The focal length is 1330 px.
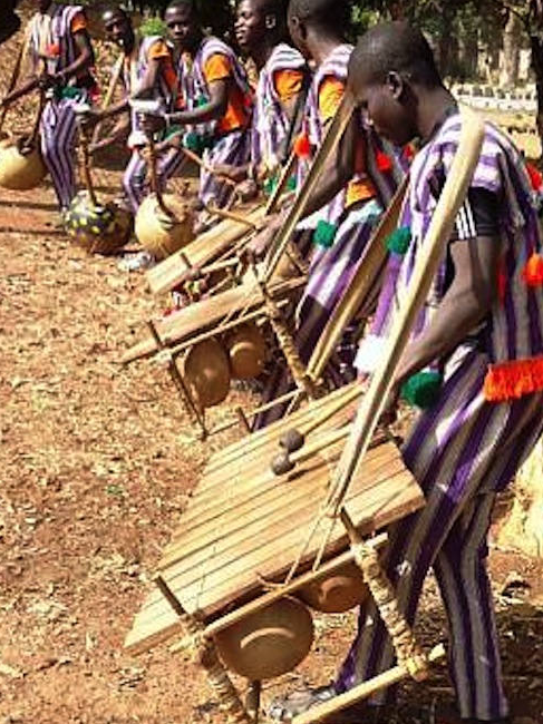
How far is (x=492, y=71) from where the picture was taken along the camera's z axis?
32.9 meters

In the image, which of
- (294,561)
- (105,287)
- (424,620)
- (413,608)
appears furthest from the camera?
(105,287)

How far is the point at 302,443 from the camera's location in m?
3.08

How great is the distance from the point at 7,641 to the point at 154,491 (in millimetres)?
1291

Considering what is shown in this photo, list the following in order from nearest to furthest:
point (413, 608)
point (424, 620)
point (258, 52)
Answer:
point (413, 608)
point (424, 620)
point (258, 52)

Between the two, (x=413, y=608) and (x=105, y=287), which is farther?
(x=105, y=287)

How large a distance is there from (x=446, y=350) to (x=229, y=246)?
2.09 meters

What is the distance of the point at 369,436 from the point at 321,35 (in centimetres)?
224

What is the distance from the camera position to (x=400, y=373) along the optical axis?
112 inches

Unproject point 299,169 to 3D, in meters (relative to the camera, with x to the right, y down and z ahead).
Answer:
(0.10, -0.68, 4.69)

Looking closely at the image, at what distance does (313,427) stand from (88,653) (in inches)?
48.6

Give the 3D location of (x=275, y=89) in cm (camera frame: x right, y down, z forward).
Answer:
(2, -115, 563)

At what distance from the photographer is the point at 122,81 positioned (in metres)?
9.64

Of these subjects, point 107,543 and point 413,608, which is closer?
point 413,608

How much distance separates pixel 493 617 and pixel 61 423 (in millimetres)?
2931

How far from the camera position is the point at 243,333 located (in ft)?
14.1

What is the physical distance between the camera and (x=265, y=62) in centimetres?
573

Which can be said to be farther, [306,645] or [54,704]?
[54,704]

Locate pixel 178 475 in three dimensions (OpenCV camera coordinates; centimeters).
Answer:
(-38, 46, 543)

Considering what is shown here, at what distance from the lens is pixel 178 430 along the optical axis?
593 cm

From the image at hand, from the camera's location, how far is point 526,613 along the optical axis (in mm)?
4230

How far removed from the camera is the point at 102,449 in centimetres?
557

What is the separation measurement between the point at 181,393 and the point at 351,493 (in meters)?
1.58
